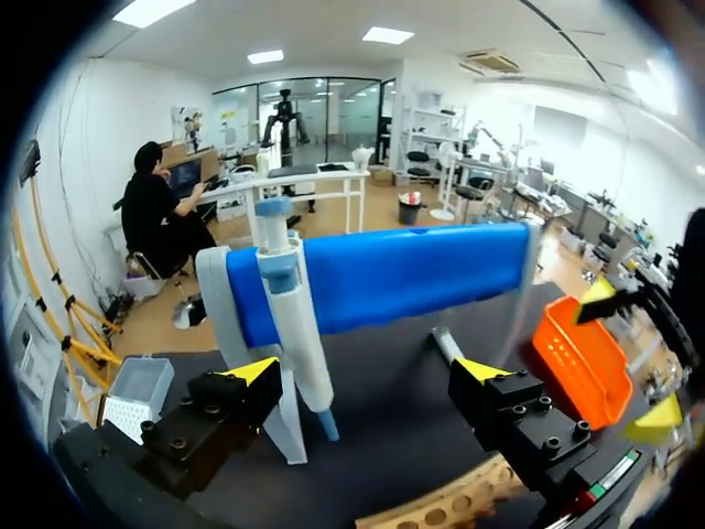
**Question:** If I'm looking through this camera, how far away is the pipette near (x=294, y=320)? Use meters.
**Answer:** 0.117 m

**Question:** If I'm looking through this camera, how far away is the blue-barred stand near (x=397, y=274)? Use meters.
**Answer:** 0.161 m

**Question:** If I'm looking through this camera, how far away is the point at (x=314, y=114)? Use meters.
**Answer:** 4.381 m

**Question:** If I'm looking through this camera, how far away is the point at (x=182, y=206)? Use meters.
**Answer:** 1.038 m

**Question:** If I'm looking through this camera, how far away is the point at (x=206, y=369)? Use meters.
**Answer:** 0.323 m

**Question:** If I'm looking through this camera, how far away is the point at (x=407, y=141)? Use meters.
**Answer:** 3.893 m

